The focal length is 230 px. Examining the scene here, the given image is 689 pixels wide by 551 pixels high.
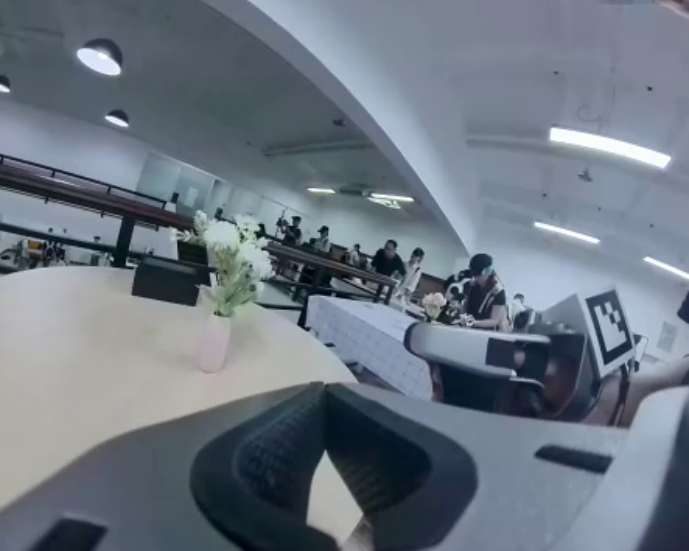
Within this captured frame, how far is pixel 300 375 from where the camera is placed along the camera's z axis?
21.75 inches

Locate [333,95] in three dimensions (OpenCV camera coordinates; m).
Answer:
(-0.060, -1.277, 1.424)

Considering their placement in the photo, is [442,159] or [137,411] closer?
[137,411]

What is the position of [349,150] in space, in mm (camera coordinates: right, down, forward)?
(123, -2634, 4587)

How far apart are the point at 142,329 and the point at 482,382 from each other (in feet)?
2.084

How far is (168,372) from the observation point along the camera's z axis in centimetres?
35.4

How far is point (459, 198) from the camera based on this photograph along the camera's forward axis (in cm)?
361.9

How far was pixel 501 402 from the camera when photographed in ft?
0.548

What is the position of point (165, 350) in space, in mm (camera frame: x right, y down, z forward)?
(-376, 162, 406)

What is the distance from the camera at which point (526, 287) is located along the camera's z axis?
446.1cm

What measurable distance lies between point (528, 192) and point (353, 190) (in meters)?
3.795

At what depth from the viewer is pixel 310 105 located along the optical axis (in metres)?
3.419

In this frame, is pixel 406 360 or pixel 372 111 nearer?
pixel 406 360

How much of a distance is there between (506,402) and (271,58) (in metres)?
3.905

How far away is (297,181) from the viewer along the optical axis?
5809 mm

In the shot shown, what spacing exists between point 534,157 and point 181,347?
4510mm

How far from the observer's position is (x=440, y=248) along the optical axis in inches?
201.01

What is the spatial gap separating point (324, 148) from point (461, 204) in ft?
10.144

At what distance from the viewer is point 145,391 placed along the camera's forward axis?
28.5 centimetres

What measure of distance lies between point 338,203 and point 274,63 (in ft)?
12.454

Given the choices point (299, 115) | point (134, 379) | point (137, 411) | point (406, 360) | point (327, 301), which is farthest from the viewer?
point (299, 115)

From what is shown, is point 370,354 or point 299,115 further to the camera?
point 299,115

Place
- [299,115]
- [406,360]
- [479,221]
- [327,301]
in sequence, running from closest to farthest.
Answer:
[406,360], [327,301], [299,115], [479,221]
